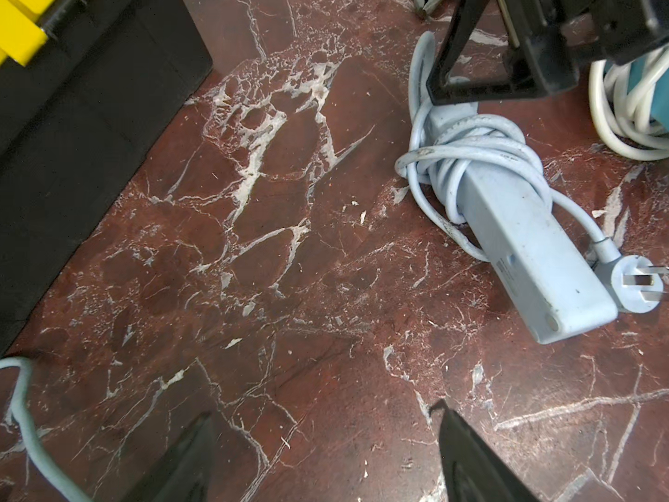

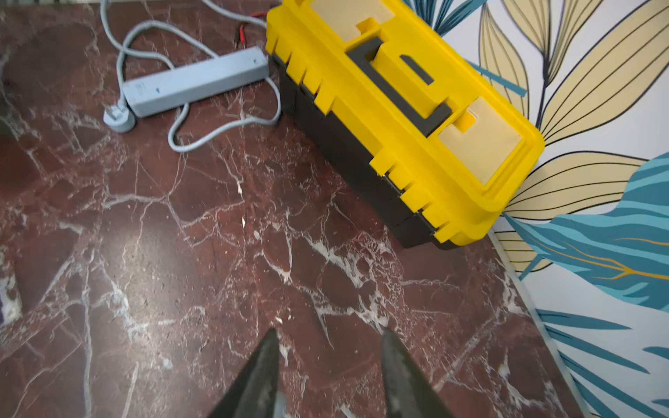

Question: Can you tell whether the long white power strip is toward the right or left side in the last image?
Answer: left

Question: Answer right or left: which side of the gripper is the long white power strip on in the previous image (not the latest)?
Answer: right

